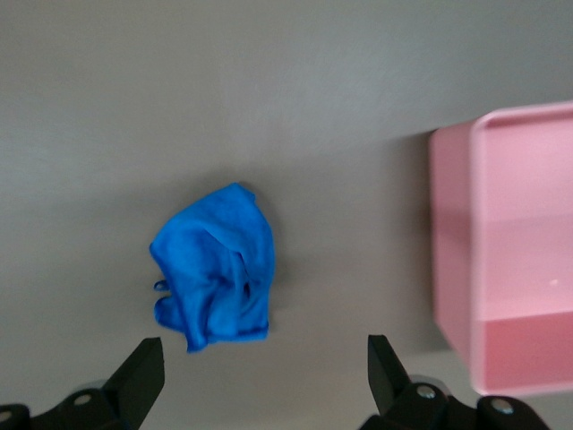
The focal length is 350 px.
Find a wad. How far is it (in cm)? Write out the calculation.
Location: (215, 272)
Endpoints: (208, 195), (218, 342)
Size in the image = √((218 − 208)² + (342 − 195)²) = 147 px
Actual size ≈ 14.5 cm
Distance = focal length × actual size ÷ size in the image = 350 × 14.5 ÷ 147 = 34.5 cm
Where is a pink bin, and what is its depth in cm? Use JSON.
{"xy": [510, 269], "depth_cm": 37.2}
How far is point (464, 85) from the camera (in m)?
0.331
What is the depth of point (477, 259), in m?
0.275
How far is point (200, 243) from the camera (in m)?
0.327
